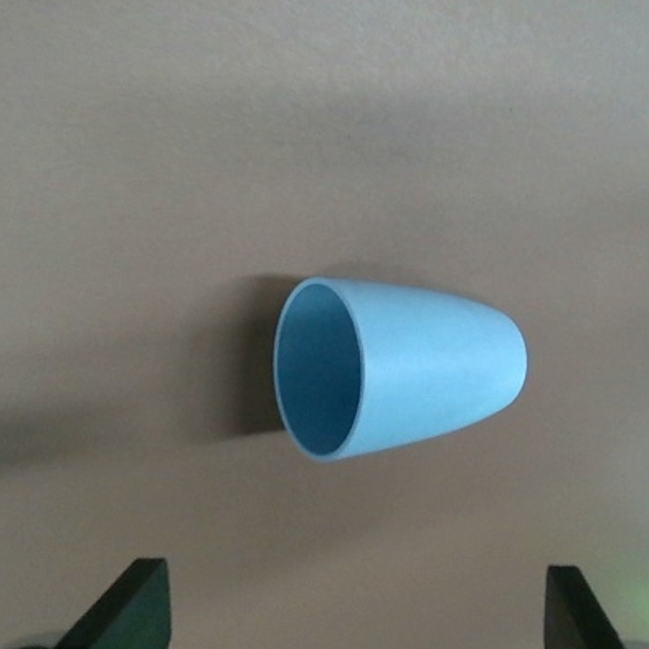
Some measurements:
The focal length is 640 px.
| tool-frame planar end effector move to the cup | 1 cm to the right / 5 cm up |
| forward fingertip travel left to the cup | 6 cm |
